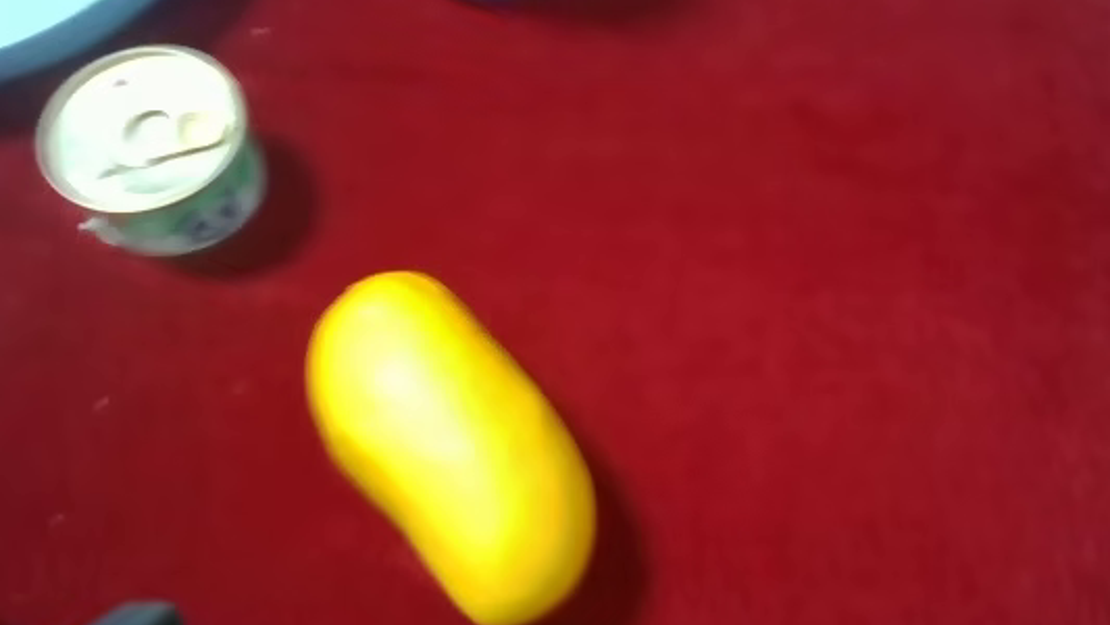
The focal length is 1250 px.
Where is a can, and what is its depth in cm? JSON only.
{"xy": [144, 142], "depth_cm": 42.2}
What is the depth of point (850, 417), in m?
0.41
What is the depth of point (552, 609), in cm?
38.7
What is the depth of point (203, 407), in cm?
41.7
